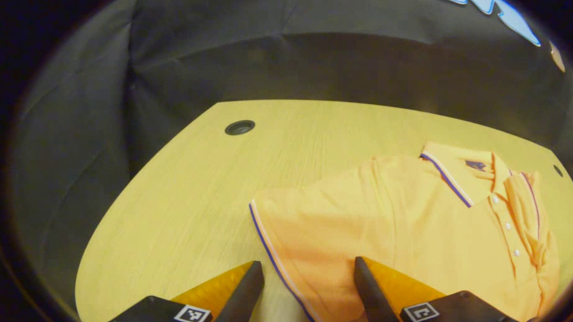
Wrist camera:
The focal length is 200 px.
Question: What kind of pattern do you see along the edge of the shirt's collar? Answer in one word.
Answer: Stripes

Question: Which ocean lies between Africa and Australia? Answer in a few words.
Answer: The Indian Ocean

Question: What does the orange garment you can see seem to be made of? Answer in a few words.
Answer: Soft knitted fabric

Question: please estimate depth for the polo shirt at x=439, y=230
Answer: The polo shirt at x=439, y=230 sits about 14.4 cm away.

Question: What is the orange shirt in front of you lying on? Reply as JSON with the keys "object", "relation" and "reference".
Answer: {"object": "orange shirt", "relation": "on", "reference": "table"}

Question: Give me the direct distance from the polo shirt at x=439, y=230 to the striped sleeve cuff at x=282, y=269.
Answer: Approximately 15.9 cm.

